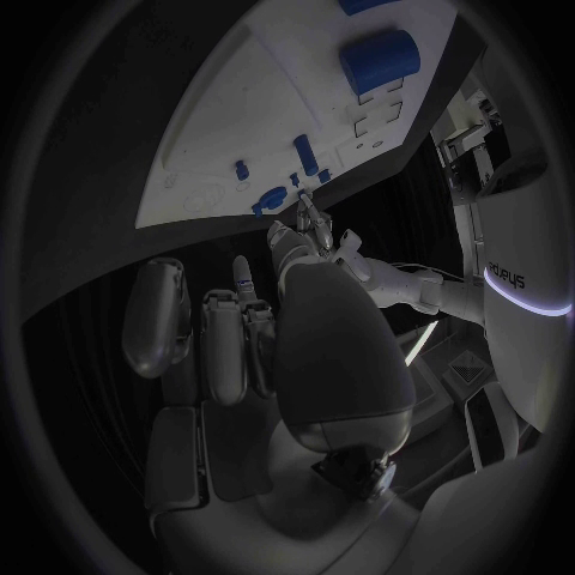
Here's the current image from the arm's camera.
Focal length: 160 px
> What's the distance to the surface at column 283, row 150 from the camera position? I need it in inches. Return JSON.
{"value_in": 6.4}
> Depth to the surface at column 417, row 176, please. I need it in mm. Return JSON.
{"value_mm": 981}
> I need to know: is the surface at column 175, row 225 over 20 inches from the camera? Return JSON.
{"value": false}
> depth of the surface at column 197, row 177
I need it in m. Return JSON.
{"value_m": 0.155}
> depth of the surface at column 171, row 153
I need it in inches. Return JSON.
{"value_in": 3.6}
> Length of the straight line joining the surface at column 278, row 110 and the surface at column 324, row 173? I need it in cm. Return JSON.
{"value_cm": 21.0}
